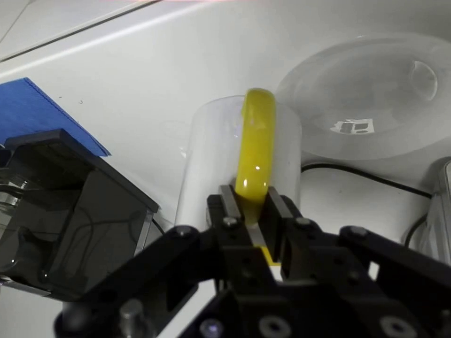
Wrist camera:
the yellow handle depth ... 16 cm.
longest side of the yellow handle ... 6 cm.
